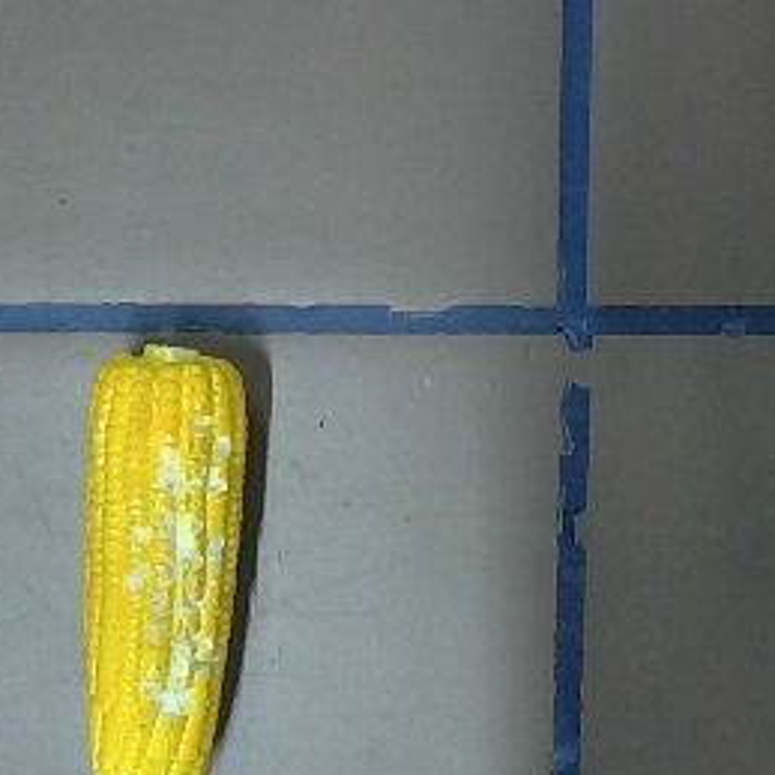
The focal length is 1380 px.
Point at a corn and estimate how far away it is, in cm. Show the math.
Pixel: (166, 408)
Opposite edges: (85, 606), (231, 615)
Span in pixels = √((231 − 85)² + (615 − 606)²) = 146 px
Physical span ≈ 4.8 cm
Distance from the camera = focal length × physical span / span in pixels = 1380 × 4.8 / 146 = 45.4 cm
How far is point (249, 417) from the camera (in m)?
0.480
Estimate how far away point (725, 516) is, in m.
0.478
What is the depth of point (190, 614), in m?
0.451
